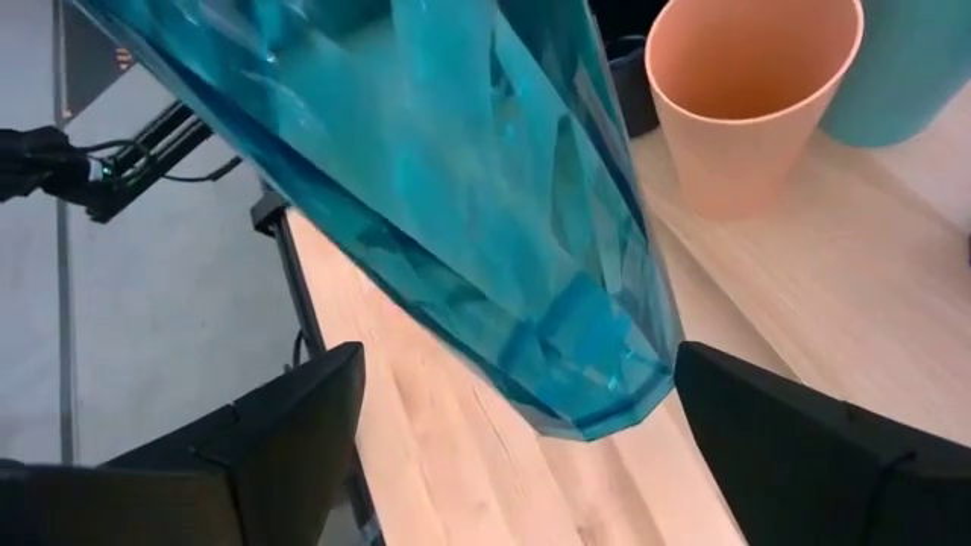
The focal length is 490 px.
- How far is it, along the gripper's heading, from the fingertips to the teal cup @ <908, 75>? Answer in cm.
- 14.6 cm.
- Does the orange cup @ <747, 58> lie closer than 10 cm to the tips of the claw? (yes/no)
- No.
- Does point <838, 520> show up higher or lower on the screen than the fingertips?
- Lower.
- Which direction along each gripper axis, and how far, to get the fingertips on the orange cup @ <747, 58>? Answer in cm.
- 12.2 cm right / 7.2 cm up / 17.2 cm forward.
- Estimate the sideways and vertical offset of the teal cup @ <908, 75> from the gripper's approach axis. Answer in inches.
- 7.3 in right / 2.5 in up.
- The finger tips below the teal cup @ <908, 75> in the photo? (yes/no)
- Yes.
